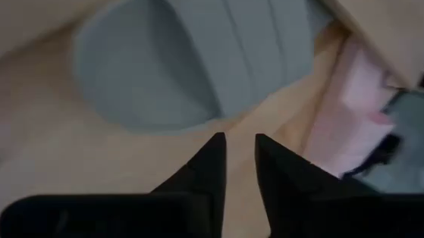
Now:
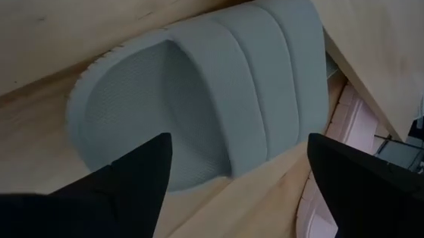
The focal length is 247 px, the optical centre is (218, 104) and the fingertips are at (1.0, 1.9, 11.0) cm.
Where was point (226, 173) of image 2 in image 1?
[217, 116]
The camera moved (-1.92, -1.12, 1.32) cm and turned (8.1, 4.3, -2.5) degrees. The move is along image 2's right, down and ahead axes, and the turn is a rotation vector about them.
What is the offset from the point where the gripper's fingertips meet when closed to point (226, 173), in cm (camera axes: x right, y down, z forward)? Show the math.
Match in image 1: (217, 116)
Lens distortion: small
With the camera's turn undone = (217, 116) rotated by (-8.1, -4.3, 2.5) degrees = (197, 151)
Disparity in x = 197 - 226 = -29 px
Pixels from centre = 197 - 218 = -21 px
Depth = (focal length * move right - pixels from centre * move ahead) / disparity = (247 * (-1.92) - (-21) * 1.32) / (-29) = (-474.24 - (-27.72)) / (-29) = -446.52 / (-29) = 15.4 cm
Right of the camera = (x - centre x) * depth / focal length = (226 - 218) * 15.4 / 247 = 0.5 cm
Down from the camera = (y - centre y) * depth / focal length = (173 - 104) * 15.4 / 247 = 4.3 cm
Offset = (right, down, depth) - fingertips = (0.5, 4.3, 15.4) - (1.0, 1.9, 11.0) = (-0.5, 2.4, 4.4) cm
Between the fingers? no
